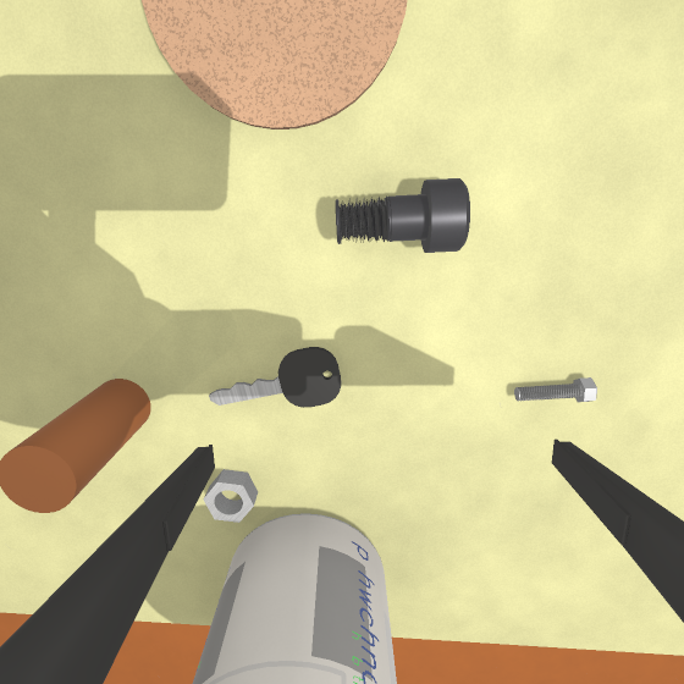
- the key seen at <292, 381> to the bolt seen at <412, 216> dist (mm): 81
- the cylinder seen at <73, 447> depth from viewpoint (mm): 140
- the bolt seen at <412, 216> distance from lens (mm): 147
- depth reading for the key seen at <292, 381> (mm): 183
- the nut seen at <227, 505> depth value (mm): 199
